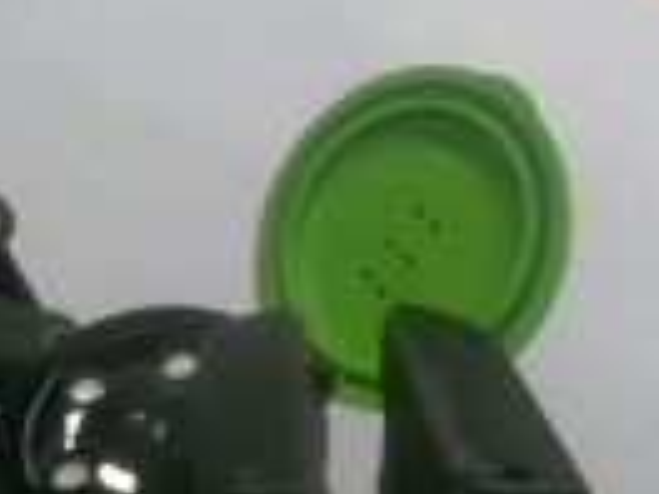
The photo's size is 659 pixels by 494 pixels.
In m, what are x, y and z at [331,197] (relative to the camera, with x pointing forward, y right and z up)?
(0.137, 0.000, 0.006)

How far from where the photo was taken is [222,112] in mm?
318

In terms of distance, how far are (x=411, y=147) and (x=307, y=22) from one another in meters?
0.219

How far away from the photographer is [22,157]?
0.309 m

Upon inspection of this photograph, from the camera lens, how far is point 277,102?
0.319 meters

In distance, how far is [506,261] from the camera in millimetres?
127

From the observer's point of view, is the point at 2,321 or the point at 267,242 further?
the point at 2,321

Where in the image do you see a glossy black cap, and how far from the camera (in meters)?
[92, 431], 0.123 meters

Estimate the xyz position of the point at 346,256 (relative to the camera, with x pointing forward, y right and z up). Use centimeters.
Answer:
(13.6, 0.2, -0.1)

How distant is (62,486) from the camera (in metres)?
0.119

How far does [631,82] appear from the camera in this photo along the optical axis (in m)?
0.315

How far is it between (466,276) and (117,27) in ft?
0.798

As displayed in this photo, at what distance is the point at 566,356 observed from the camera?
254mm

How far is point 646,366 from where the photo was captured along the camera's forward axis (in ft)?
0.822

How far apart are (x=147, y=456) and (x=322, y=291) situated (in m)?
0.031

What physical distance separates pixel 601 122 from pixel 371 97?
7.24 inches
